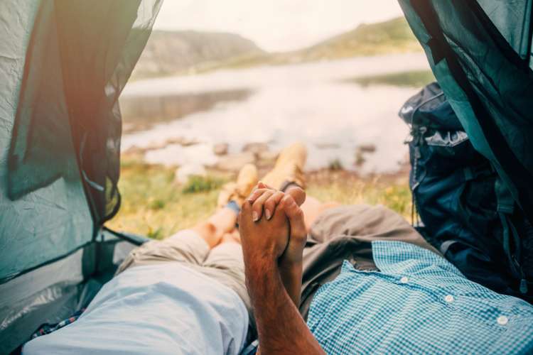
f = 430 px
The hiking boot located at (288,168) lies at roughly 2.04 m from the camera.
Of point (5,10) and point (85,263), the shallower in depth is point (5,10).
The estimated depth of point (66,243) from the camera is 1.64 m.
